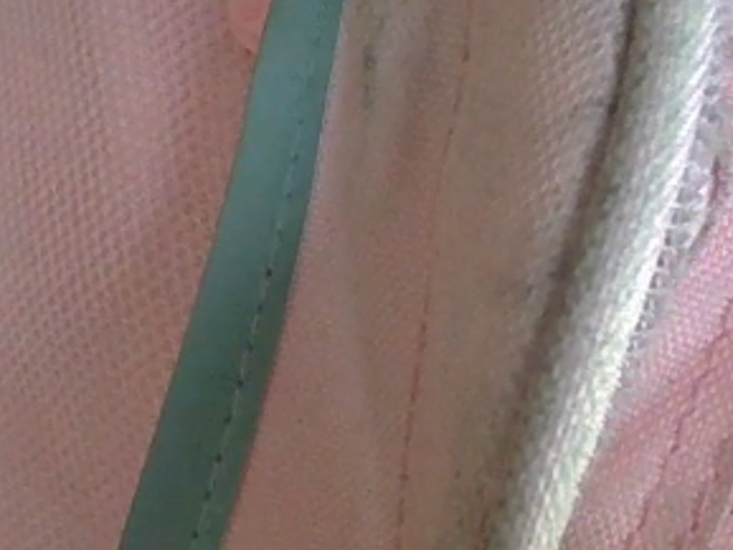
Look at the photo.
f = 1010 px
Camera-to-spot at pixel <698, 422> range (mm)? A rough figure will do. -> I'd say 99 mm.
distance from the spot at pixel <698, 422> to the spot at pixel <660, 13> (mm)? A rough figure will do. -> Roughly 41 mm in a straight line.
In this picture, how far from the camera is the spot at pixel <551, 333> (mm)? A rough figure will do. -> About 76 mm.
